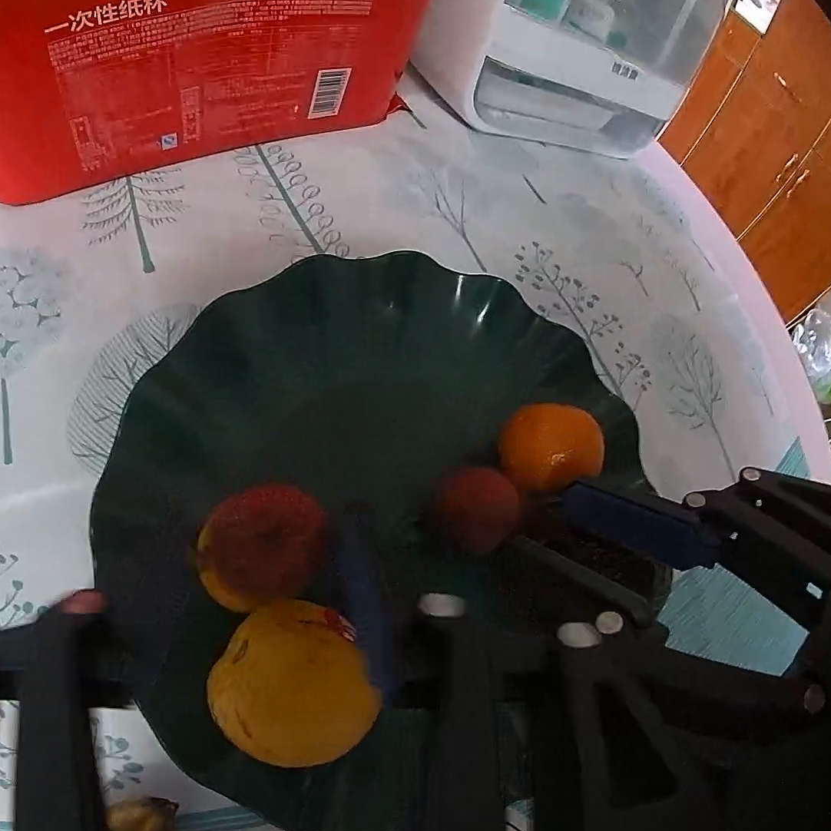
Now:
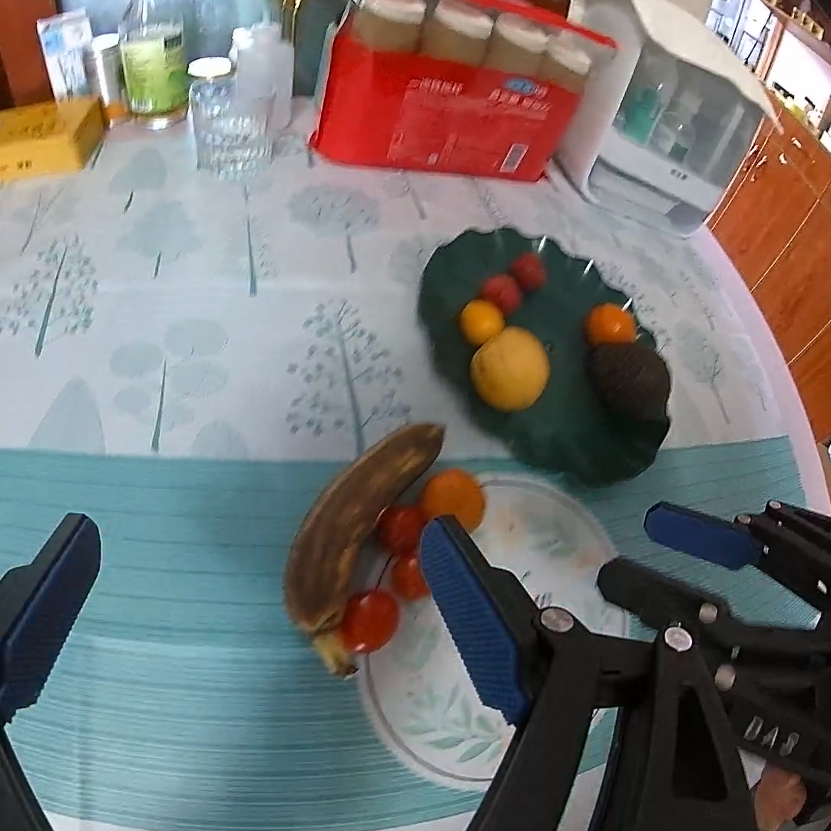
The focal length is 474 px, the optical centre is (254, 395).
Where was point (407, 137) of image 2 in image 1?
[100, 124]
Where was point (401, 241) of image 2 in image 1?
[100, 348]
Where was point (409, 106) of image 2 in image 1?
[73, 71]
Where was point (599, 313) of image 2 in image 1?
[529, 429]
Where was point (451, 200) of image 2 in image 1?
[211, 209]
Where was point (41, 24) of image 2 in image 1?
out of view
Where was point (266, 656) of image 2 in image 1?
out of view
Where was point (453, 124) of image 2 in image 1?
[181, 71]
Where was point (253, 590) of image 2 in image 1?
out of view
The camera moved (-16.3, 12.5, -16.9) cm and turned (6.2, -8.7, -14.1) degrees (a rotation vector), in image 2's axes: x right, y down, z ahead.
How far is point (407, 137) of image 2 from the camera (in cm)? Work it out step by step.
Same point in image 1: (100, 124)
Lens distortion: too large to triangulate
Estimated depth ≈ 40.0 cm
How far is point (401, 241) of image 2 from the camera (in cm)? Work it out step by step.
Same point in image 1: (100, 348)
Lens distortion: too large to triangulate
Estimated depth ≈ 38.6 cm
